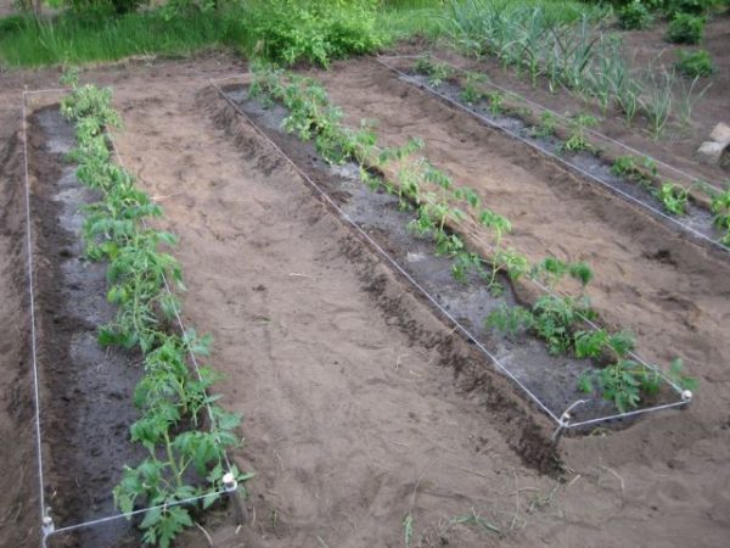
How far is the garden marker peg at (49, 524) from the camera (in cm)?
238.3
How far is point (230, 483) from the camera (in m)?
2.602
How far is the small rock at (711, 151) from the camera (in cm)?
562.9
